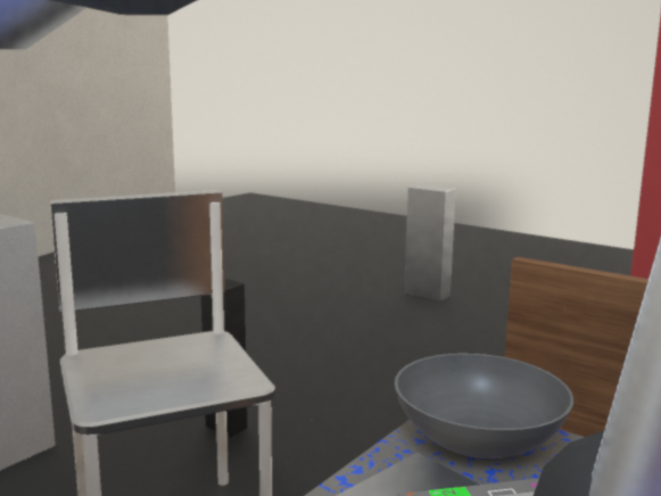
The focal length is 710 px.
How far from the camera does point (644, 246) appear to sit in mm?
2290

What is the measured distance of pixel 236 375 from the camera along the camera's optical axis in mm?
1659

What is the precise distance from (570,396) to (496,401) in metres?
0.103

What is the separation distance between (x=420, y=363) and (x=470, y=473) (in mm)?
153

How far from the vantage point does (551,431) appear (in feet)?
2.259

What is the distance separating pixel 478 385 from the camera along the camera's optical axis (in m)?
0.833

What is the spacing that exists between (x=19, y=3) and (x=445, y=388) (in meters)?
0.667

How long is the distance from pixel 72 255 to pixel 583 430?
4.091 ft

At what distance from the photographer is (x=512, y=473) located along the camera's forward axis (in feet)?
2.300

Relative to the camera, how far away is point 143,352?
70.54 inches

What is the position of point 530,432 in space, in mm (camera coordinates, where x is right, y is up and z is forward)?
(189, -175, 673)

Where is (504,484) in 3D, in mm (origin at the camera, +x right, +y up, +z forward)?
(136, -184, 557)

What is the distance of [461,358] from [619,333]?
0.810 feet

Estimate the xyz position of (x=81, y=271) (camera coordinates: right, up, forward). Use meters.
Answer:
(-0.615, -0.058, 1.741)

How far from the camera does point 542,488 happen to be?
1.393 feet

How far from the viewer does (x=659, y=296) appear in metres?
0.340

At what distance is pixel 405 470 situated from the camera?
0.702 m
